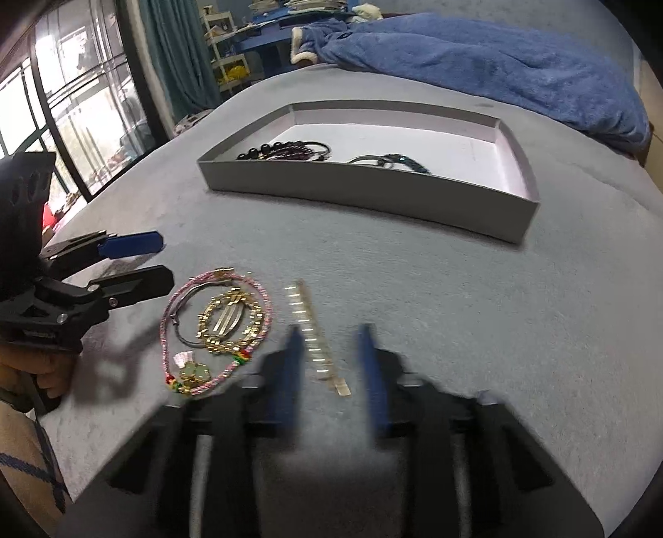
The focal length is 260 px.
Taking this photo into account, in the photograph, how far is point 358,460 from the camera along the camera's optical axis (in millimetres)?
82

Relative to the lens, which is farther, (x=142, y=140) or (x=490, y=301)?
(x=142, y=140)

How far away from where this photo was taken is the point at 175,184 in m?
0.268

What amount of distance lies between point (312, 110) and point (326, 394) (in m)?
0.352

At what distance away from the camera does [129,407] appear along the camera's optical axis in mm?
96

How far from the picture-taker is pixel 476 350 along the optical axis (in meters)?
0.105

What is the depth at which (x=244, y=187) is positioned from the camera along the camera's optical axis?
21.5 cm

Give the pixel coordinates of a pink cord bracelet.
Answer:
(215, 327)

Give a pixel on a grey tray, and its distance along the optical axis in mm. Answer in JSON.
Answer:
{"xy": [365, 186], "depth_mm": 165}

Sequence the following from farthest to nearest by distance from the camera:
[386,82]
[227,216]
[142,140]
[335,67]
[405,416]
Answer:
[142,140]
[335,67]
[386,82]
[227,216]
[405,416]

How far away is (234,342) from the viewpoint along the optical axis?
12.2 centimetres

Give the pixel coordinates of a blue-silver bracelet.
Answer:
[394, 160]

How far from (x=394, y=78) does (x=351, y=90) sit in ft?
0.905

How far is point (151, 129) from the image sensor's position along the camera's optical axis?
1.462 meters

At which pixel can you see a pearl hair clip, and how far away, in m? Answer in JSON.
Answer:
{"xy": [313, 331], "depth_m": 0.124}

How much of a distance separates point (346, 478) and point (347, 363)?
0.174 ft

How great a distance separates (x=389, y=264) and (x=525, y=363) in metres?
0.096

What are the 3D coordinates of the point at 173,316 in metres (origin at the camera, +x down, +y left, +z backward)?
(0.030, 0.098, -0.135)

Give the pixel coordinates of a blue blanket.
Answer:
(477,62)

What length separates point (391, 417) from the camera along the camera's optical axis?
6.9cm

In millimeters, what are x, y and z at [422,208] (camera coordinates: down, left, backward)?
(-40, -61, -159)

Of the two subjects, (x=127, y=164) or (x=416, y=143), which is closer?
(x=416, y=143)

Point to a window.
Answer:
(62, 103)
